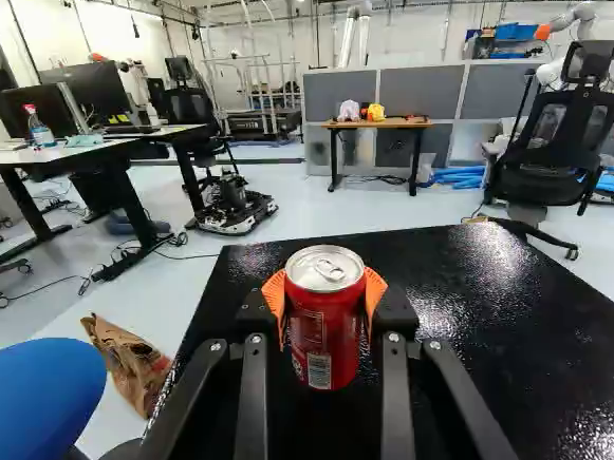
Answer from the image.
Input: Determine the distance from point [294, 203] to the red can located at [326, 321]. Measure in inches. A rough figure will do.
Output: 99in.
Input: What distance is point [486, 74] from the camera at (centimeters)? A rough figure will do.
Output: 235cm.
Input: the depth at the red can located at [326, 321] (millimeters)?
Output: 162mm.
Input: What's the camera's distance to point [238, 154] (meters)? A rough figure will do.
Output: 4.75m.
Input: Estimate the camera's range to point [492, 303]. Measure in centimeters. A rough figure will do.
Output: 26cm.
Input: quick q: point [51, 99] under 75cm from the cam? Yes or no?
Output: No.
